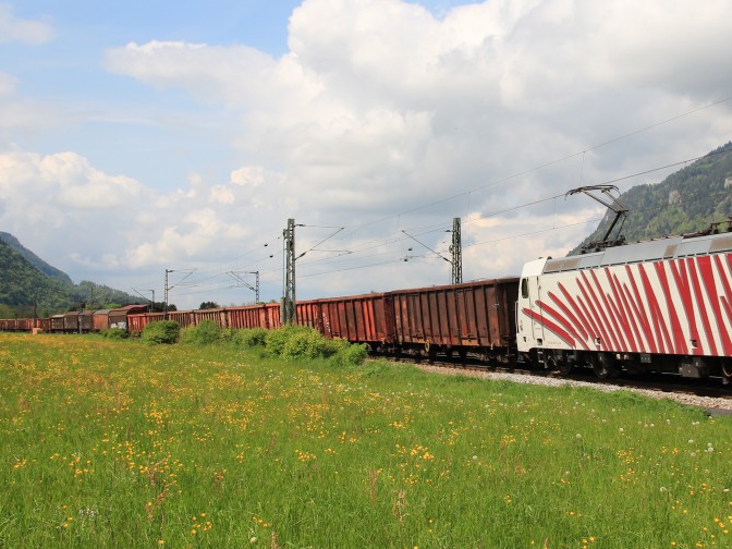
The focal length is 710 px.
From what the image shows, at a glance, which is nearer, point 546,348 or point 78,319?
point 546,348

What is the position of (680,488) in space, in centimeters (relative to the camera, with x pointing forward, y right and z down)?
(696, 323, 222)

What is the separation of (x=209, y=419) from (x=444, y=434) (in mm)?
3515

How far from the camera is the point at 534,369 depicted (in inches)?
1033

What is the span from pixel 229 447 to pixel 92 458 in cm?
157

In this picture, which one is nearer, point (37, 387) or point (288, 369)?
point (37, 387)

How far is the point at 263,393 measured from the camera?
1487 cm

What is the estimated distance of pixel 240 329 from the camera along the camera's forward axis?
42191 millimetres

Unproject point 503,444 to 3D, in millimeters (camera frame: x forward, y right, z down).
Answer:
(9319, 1847, 2279)

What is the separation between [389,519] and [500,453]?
3.31m

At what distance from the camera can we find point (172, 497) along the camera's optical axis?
6.50 m

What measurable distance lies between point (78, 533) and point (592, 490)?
14.7ft

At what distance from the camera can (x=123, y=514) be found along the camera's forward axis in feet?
19.4

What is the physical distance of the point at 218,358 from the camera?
28.6 meters

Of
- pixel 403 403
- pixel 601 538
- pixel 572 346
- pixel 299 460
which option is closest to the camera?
pixel 601 538

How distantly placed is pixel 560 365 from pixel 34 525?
20460 mm

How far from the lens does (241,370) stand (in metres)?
21.5

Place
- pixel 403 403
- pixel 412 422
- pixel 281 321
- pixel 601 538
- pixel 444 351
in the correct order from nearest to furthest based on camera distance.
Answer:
pixel 601 538
pixel 412 422
pixel 403 403
pixel 444 351
pixel 281 321

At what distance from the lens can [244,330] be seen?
40369mm

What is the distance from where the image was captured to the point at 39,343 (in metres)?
38.4

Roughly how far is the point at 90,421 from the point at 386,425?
4117 millimetres

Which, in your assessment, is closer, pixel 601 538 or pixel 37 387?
pixel 601 538

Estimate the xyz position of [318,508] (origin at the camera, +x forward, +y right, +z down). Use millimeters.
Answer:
(6143, -374, 1971)
